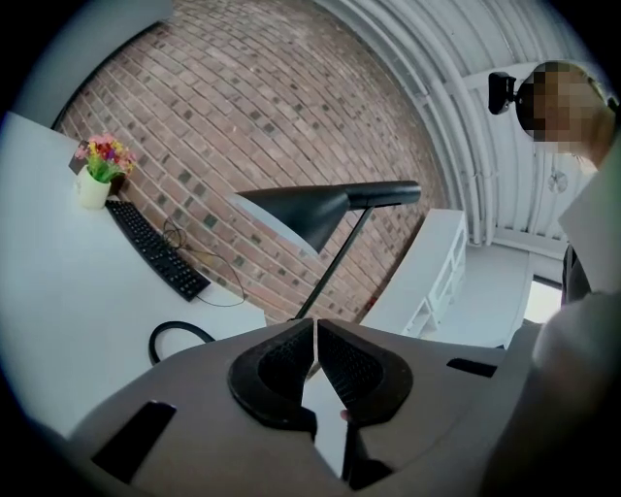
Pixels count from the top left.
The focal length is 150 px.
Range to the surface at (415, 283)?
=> about 715mm
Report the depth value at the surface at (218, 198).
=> about 448mm
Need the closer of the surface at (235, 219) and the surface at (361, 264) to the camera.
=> the surface at (235, 219)
